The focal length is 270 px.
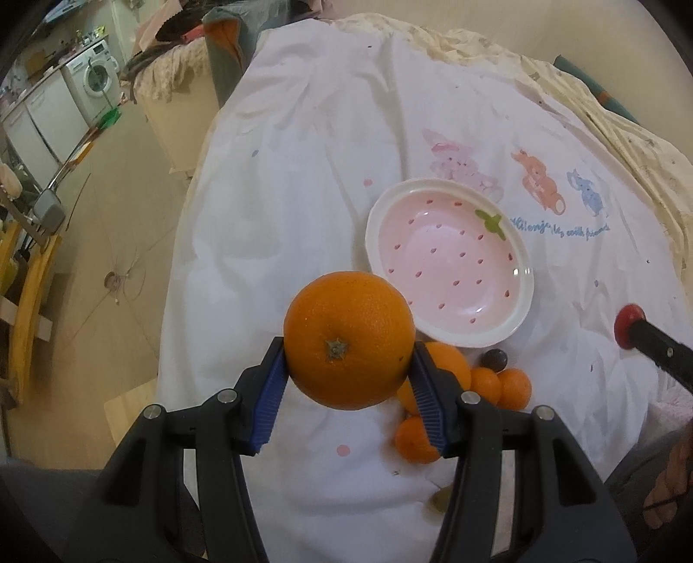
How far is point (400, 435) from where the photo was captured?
0.173m

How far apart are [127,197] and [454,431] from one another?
1.395m

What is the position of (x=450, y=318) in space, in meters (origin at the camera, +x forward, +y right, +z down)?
(0.246, 0.100, 0.039)

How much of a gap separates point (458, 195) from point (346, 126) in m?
0.185

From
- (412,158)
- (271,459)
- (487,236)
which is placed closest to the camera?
(271,459)

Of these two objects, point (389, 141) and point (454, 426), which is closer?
point (454, 426)

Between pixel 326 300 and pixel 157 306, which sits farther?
pixel 157 306

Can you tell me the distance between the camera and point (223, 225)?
0.242 metres

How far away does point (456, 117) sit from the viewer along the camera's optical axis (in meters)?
0.400

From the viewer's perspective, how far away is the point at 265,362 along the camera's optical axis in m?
0.095

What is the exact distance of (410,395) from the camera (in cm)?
18.2

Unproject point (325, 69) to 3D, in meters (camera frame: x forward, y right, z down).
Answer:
(0.428, -0.048, -0.434)

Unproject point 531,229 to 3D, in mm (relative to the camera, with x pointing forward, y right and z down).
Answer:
(301, 252, -67)

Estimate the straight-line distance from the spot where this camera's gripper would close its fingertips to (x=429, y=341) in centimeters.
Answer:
10.2

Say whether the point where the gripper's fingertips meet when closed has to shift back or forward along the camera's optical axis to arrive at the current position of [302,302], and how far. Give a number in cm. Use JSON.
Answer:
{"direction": "back", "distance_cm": 2.3}

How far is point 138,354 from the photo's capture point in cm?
63.5

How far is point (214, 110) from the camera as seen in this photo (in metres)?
0.571

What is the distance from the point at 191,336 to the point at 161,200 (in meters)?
0.996

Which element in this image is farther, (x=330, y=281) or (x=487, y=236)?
(x=487, y=236)

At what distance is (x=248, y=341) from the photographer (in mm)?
192

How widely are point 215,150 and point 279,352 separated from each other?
0.327 meters

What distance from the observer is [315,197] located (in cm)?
27.3

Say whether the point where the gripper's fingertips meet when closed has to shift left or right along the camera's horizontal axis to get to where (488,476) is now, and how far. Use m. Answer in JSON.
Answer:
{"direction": "right", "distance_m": 0.033}

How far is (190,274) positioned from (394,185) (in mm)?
231

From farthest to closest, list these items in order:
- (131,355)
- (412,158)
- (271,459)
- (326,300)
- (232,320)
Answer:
(131,355) → (412,158) → (232,320) → (271,459) → (326,300)

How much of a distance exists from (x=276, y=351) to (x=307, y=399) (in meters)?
0.107

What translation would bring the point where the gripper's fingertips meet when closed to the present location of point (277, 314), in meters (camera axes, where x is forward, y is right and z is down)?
(0.074, -0.056, -0.006)
